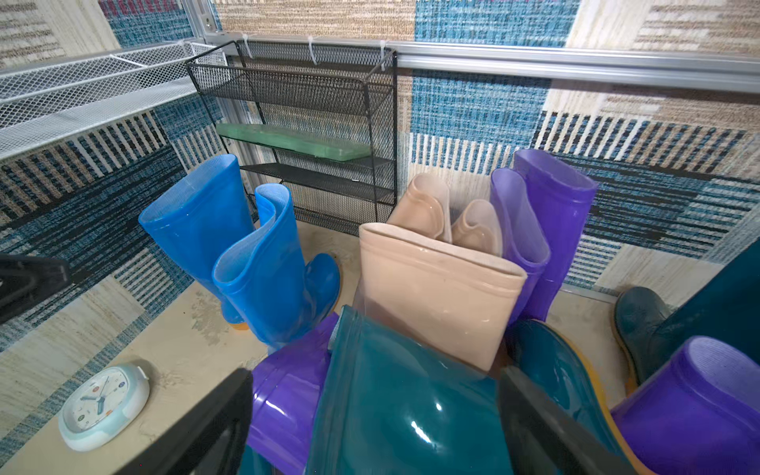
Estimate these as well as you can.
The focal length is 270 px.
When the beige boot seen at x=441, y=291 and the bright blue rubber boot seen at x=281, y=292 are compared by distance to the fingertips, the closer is the beige boot.
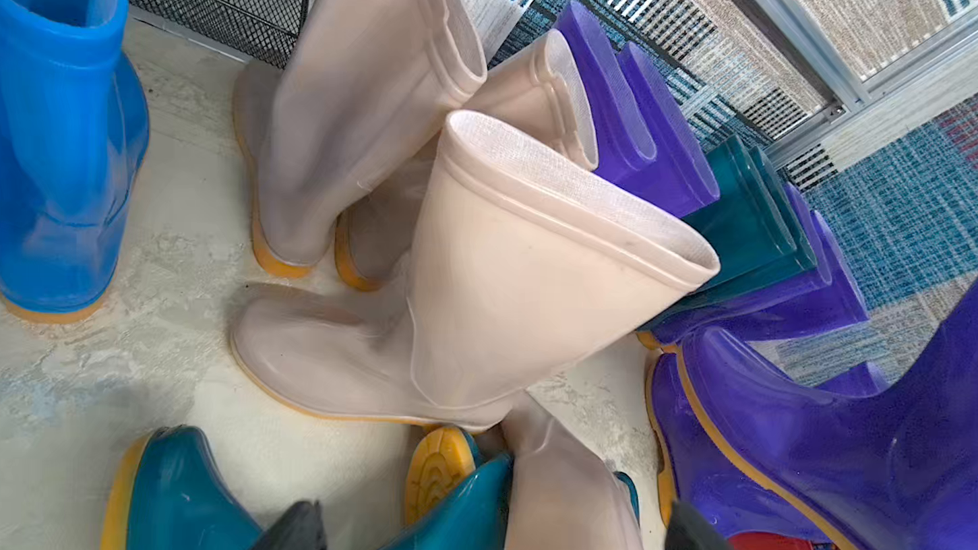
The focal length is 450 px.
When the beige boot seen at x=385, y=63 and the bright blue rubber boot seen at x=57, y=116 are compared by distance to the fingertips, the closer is the bright blue rubber boot.
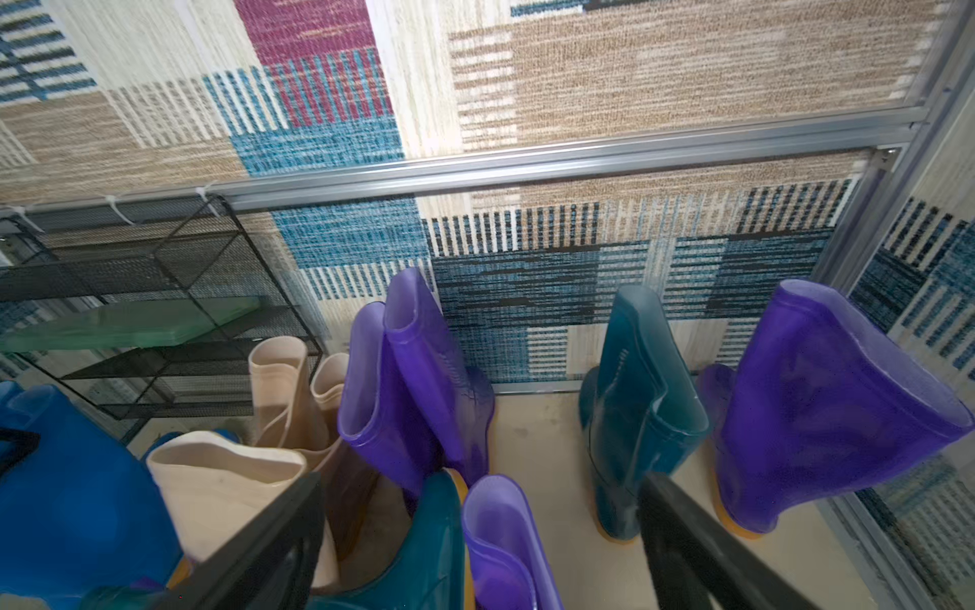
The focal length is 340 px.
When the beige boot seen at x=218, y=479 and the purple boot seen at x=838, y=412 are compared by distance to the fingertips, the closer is the beige boot.
